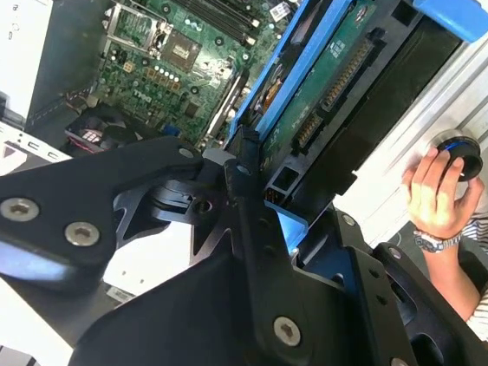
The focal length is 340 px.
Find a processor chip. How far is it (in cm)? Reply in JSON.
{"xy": [182, 50], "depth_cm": 45.3}
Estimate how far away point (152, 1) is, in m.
0.426
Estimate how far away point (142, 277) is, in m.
0.713
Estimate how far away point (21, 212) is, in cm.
6.7
